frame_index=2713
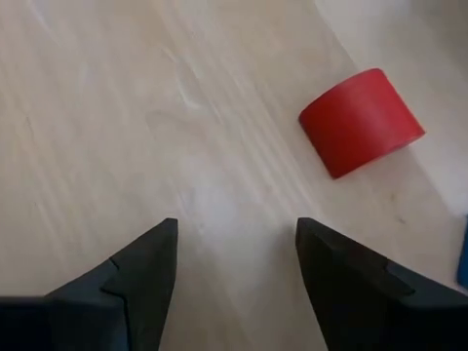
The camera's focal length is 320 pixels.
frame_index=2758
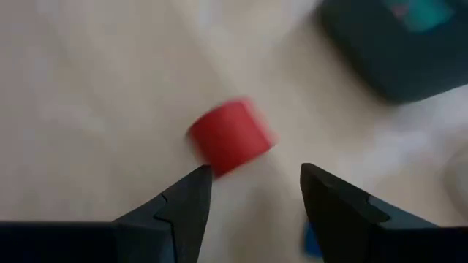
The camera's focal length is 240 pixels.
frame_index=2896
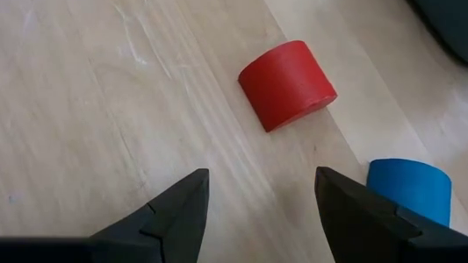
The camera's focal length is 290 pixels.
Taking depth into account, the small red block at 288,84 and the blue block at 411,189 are 7 cm apart.
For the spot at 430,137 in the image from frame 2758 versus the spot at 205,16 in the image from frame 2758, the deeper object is the spot at 430,137 in the image from frame 2758.
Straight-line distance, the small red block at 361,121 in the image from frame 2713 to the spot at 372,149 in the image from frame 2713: 1 cm.
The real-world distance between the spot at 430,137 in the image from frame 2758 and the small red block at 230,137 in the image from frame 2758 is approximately 18 cm.
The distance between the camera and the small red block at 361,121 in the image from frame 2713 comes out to 10 cm.
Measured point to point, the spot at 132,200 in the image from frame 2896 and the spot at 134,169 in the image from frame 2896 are 1 cm apart.
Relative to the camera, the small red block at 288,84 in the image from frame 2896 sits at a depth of 12 cm.
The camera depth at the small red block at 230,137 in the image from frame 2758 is 11 cm.
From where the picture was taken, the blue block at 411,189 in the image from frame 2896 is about 12 cm away.
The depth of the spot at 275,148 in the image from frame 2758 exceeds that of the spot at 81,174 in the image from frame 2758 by 4 cm.
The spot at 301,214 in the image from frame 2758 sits 13 cm from the camera.
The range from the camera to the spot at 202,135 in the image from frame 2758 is 12 cm.
